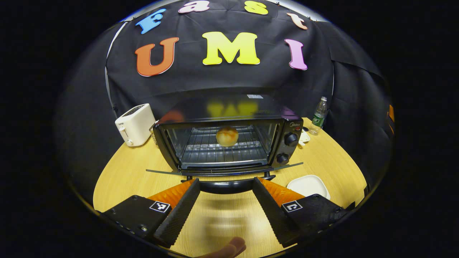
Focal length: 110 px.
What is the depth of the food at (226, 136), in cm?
32.0
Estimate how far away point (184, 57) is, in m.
0.468
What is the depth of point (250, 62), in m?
0.520
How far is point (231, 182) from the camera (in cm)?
14.0
